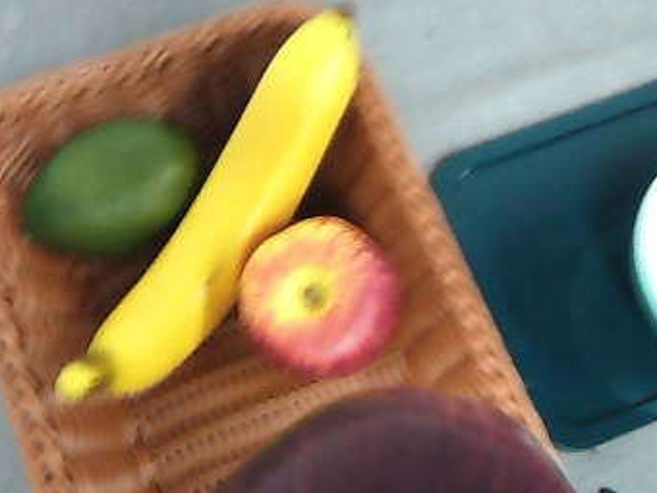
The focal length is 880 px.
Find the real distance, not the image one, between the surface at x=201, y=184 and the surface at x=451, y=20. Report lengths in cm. 17.5 cm
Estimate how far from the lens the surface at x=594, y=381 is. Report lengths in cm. 42.3 cm
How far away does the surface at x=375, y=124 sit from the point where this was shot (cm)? 40.1 cm
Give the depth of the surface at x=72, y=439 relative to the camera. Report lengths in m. 0.373 m
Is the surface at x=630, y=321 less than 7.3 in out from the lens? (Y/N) N
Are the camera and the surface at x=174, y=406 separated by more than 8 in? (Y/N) Y
